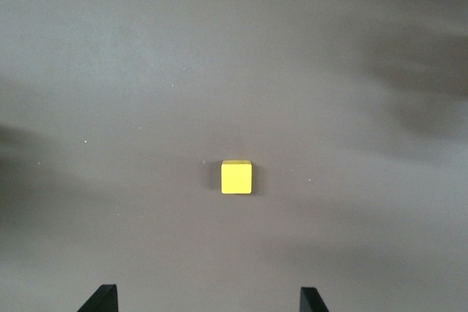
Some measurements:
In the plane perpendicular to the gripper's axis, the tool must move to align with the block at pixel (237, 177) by 2.2 cm right and 2.5 cm up.
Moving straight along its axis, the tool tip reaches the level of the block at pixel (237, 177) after 35.7 cm.
